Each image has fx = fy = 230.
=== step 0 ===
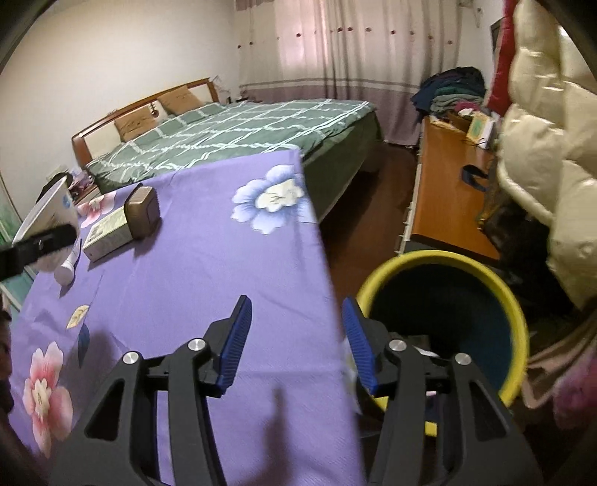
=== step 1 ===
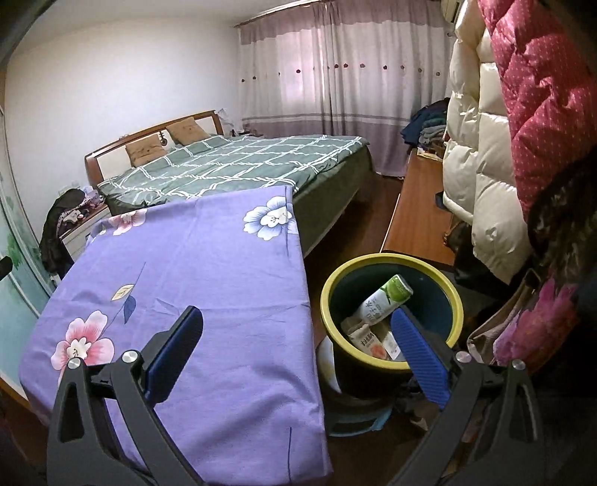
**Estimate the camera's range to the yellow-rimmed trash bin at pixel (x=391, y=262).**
401 millimeters, roughly.

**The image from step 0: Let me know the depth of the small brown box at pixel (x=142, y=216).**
Depth: 255 millimeters.

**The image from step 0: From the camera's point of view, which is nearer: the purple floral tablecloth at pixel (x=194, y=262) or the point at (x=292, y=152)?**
The purple floral tablecloth at pixel (x=194, y=262).

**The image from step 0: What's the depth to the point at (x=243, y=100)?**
About 2770 millimeters from the camera.

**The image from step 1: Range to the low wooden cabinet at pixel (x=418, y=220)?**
About 726 millimeters from the camera.

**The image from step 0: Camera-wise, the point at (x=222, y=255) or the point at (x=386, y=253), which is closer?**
The point at (x=222, y=255).

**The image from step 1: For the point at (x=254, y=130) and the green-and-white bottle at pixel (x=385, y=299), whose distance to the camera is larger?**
The point at (x=254, y=130), it's more distant.

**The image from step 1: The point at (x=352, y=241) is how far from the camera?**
I'd say 1707 millimeters.

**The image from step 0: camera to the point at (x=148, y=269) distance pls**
233 millimeters, roughly.

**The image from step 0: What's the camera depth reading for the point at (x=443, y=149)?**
Approximately 877 millimeters.

